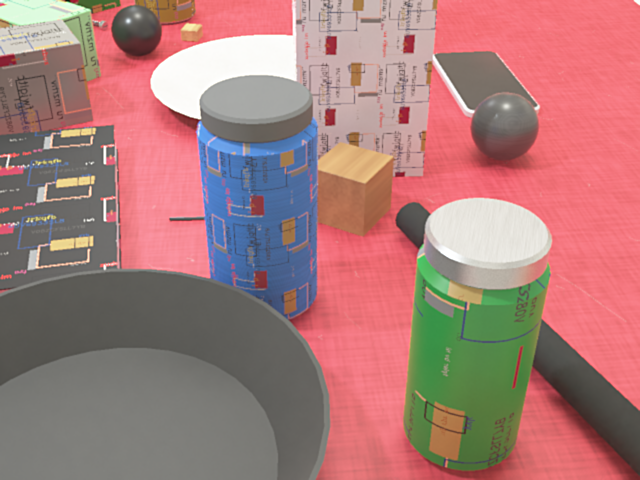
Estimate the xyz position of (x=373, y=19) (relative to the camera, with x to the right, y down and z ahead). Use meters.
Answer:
(0.040, -0.164, 0.599)

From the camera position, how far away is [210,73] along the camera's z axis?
0.842 meters

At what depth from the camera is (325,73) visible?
0.621 metres

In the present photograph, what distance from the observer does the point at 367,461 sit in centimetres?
42.8

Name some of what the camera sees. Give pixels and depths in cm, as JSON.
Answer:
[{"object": "phone", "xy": [477, 78], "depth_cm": 83.0}]

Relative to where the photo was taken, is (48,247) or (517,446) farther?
(48,247)

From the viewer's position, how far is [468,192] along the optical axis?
65.7cm

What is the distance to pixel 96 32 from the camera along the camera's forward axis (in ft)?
3.152

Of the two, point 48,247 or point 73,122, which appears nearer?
point 48,247

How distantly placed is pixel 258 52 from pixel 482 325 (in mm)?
588

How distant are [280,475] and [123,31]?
0.598 metres

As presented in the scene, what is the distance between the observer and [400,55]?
2.022ft

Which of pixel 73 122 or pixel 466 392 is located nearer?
pixel 466 392

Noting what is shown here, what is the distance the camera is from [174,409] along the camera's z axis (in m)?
0.453

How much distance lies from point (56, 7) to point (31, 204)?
31.0cm

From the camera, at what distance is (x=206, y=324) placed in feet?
1.589

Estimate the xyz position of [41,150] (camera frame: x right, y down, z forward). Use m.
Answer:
(-0.229, -0.074, 0.662)

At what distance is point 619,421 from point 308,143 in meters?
0.225
